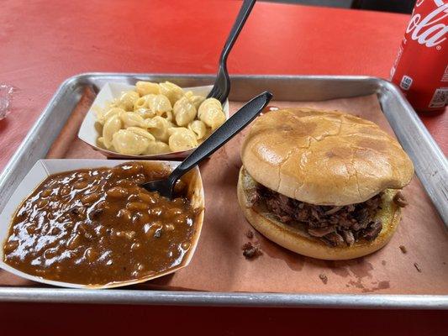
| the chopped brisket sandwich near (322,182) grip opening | 4.7in |
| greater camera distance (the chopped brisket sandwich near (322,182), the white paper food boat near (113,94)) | The white paper food boat |
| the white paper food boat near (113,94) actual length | 5.3in |
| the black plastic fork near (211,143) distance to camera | 14.5in |
